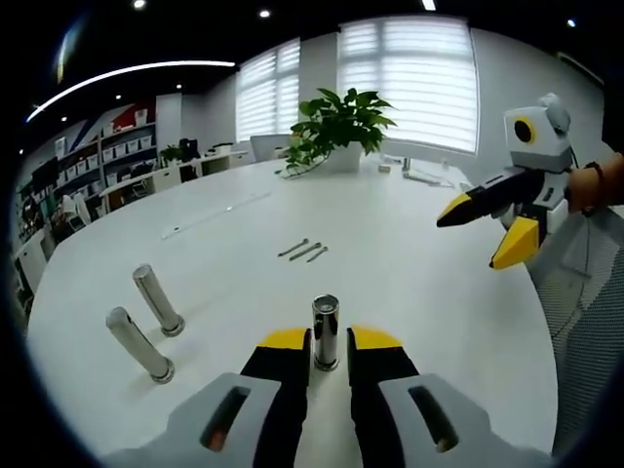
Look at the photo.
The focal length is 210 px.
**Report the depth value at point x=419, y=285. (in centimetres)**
Around 20.2 centimetres.

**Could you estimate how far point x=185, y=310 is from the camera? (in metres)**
I'd say 0.162 metres.

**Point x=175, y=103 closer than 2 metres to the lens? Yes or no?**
no

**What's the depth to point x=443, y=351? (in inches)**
5.0 inches or so.

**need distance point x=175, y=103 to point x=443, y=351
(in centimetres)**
Roughly 611.4 centimetres.

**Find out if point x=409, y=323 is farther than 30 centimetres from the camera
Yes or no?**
no

